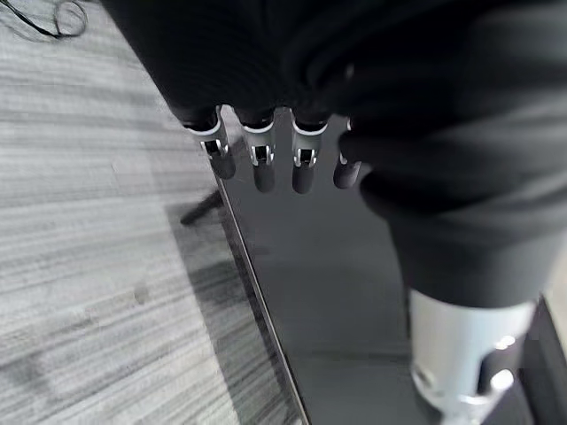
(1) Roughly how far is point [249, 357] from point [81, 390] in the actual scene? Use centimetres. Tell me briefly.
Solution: Somewhere around 35.5cm.
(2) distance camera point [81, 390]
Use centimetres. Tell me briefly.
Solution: That's 48.2cm.
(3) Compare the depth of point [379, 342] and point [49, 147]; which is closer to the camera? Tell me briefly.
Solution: Going with point [379, 342].
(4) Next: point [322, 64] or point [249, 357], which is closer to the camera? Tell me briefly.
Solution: Going with point [322, 64].
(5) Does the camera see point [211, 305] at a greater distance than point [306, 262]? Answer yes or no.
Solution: yes
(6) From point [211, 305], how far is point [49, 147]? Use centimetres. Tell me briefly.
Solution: Estimated: 47.1cm.
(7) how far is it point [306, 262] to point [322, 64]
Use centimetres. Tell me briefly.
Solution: Close to 39.5cm.
